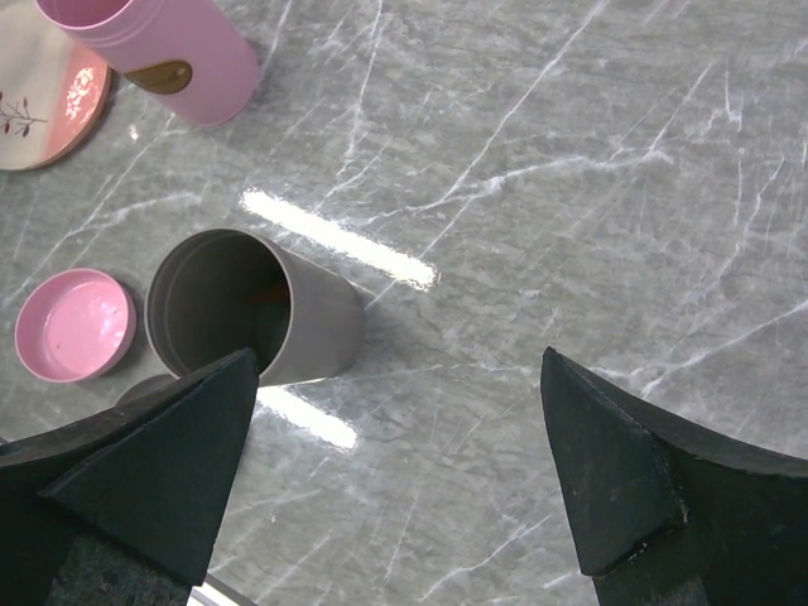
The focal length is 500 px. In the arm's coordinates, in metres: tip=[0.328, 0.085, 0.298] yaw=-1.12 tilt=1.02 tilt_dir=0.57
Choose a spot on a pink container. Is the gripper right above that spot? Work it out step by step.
Pink container: pixel (178, 47)
Spot straight below the gripper: (473, 365)
Gap right in the image ≈ -0.228 m
Gap up in the image ≈ 0.255 m
Image right, in the arm's axes = (cos(yaw), sin(yaw)) = (cos(-1.12), sin(-1.12)) = (0.436, -0.900)
Image up, in the arm's axes = (-sin(yaw), cos(yaw)) = (0.900, 0.436)
Move = gap right × image right + gap up × image up = -0.228 × (0.436, -0.900) + 0.255 × (0.900, 0.436) = (0.130, 0.316) m
New position = tip + move = (0.328, 0.085) + (0.130, 0.316) = (0.458, 0.401) m
Length of the move = √(0.130² + 0.316²) = 0.342 m
Lined up (within 0.02 m)? 0.342 ≥ 0.02, so no
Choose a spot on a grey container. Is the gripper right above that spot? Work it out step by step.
Grey container: pixel (229, 291)
Spot straight below the gripper: (473, 365)
Gap right in the image ≈ -0.191 m
Gap up in the image ≈ 0.059 m
Image right, in the arm's axes = (cos(yaw), sin(yaw)) = (cos(-1.12), sin(-1.12)) = (0.436, -0.900)
Image up, in the arm's axes = (-sin(yaw), cos(yaw)) = (0.900, 0.436)
Move = gap right × image right + gap up × image up = -0.191 × (0.436, -0.900) + 0.059 × (0.900, 0.436) = (-0.030, 0.198) m
New position = tip + move = (0.328, 0.085) + (-0.030, 0.198) = (0.298, 0.283) m
Length of the move = √((-0.030)² + 0.198²) = 0.200 m
Lined up (within 0.02 m)? 0.200 ≥ 0.02, so no
